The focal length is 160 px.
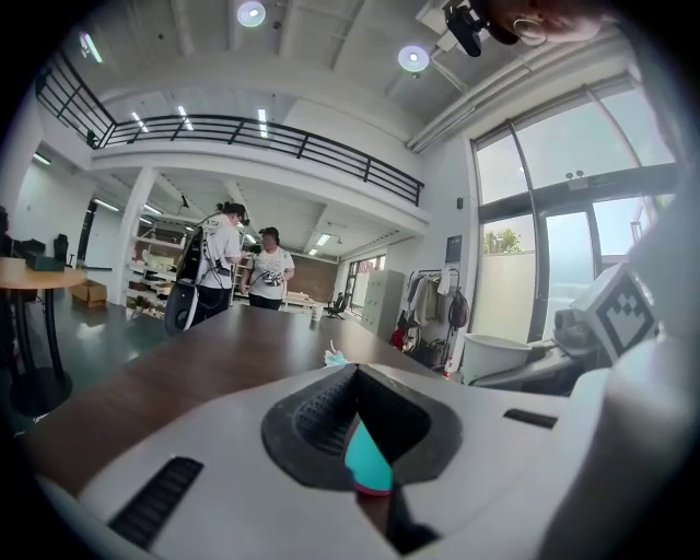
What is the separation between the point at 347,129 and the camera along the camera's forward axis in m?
2.691

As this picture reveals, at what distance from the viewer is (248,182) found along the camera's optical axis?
6.810 feet

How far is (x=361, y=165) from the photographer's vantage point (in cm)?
275.1

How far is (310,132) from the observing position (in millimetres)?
2345

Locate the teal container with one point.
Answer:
(368, 459)

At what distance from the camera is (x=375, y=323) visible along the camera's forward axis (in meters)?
3.303

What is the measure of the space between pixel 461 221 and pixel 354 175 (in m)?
1.997

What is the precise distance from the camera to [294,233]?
4961 millimetres

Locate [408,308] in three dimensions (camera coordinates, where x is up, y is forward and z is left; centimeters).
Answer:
(-42.9, 246.8, -87.3)

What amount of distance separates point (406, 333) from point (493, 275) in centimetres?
161.1

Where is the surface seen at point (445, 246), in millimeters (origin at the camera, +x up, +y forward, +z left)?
(584, 2523, -1564)

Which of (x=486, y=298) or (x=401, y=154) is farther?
(x=401, y=154)

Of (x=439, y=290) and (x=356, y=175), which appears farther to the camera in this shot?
(x=356, y=175)

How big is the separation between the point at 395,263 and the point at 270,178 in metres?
2.995

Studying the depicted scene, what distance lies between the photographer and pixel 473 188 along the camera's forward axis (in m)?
2.200

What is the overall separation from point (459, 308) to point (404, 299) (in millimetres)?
1395

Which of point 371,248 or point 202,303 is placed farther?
point 371,248

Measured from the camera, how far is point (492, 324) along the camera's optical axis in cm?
189.3
